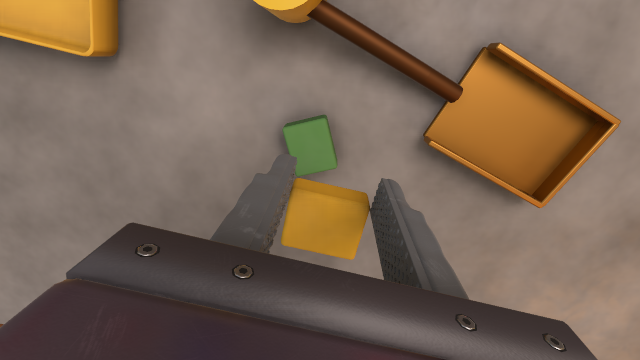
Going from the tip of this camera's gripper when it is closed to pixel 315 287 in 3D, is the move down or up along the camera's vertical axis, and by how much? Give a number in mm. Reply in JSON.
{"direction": "down", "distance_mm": 20}

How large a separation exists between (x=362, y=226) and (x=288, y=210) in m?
0.047

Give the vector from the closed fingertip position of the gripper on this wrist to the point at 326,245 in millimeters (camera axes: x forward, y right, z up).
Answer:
(14, -5, -39)

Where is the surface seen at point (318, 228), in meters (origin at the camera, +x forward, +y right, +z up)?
(0.195, -0.001, -0.030)

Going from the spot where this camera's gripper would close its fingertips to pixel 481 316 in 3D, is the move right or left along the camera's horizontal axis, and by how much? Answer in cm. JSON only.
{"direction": "right", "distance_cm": 2.9}

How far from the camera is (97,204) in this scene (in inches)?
13.59

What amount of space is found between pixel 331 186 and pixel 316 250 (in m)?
0.043

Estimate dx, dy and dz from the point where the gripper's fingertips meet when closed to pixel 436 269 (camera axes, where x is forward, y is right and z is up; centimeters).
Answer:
(-8.1, 3.0, -2.7)

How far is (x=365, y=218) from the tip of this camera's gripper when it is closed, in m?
0.029

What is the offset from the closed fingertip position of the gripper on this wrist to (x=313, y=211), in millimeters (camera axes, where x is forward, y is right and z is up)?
(5, -13, -16)

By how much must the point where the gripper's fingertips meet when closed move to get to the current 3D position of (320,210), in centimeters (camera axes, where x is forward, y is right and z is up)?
(0.4, -0.8, -1.5)

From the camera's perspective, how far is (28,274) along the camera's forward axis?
38.7 centimetres

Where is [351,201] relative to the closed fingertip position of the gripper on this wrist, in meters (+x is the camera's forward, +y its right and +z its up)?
(0.003, 0.010, -0.010)

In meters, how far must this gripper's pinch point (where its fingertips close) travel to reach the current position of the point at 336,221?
0.023

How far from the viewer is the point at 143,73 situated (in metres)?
0.291

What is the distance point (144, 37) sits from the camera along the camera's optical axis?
279 millimetres

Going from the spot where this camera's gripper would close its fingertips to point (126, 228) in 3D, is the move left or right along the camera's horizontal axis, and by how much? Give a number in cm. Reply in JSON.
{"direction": "left", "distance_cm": 5.3}

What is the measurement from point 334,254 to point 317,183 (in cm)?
4.7

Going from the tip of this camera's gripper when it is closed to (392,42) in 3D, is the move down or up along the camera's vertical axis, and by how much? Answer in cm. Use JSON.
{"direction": "up", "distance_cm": 11.3}

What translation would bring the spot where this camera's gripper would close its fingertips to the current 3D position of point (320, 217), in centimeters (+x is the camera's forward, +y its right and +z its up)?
(0.6, -0.8, -2.0)
